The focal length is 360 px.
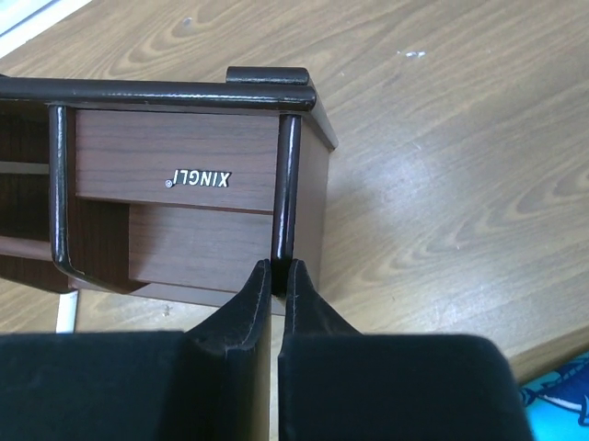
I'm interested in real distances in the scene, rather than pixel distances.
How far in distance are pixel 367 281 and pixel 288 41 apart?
0.19 m

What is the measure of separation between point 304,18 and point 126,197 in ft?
0.65

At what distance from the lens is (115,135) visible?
154 millimetres

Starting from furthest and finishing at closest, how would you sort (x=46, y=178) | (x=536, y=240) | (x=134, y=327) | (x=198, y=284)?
(x=134, y=327)
(x=536, y=240)
(x=46, y=178)
(x=198, y=284)

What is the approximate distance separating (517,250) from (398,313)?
94 millimetres

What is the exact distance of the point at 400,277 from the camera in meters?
0.27

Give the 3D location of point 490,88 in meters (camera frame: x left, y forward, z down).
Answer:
(-0.135, 0.250, -0.094)

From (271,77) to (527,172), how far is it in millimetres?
205

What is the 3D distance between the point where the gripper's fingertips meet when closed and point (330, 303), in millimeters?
137

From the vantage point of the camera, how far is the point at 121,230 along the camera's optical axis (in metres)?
0.19

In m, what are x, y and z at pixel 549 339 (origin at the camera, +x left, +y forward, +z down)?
(-0.178, 0.251, 0.083)

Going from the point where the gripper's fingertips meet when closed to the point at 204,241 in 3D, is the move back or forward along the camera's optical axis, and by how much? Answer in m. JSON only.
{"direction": "forward", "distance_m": 0.044}

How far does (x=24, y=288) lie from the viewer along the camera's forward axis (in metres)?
0.32

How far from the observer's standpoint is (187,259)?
194mm

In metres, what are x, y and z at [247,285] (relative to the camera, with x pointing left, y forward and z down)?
(0.016, 0.115, 0.020)

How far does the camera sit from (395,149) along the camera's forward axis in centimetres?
26.2

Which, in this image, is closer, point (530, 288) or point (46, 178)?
point (46, 178)

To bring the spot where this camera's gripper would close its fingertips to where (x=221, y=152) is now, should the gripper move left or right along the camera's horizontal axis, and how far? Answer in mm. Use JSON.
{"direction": "left", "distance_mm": 25}

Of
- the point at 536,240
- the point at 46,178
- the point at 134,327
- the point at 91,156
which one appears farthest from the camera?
the point at 134,327

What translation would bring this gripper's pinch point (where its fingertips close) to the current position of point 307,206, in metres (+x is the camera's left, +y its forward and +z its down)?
(-0.011, 0.026, -0.027)

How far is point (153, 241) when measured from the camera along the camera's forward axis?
19.6 cm

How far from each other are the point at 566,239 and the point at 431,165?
0.10 meters

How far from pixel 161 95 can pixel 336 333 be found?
4.34 inches

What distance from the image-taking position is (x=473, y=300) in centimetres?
25.9

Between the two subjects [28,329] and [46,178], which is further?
[28,329]

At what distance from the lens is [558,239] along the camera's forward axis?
0.25m

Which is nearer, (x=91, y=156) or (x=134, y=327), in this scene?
(x=91, y=156)
